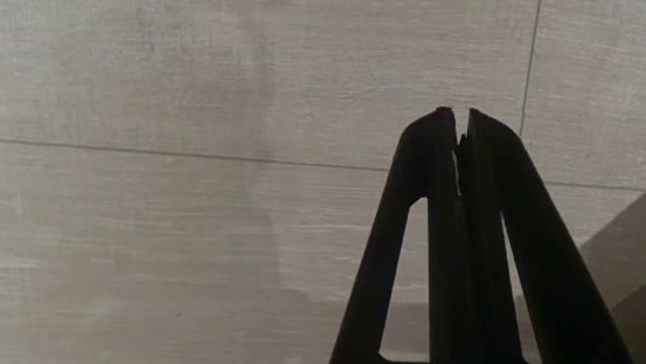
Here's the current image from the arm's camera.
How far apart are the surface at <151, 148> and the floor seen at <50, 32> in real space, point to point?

about 8.7 cm

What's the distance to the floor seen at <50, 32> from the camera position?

about 44.9 cm

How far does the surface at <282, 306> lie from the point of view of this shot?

about 50.8 cm

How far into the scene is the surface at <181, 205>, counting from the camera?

about 48.6 cm

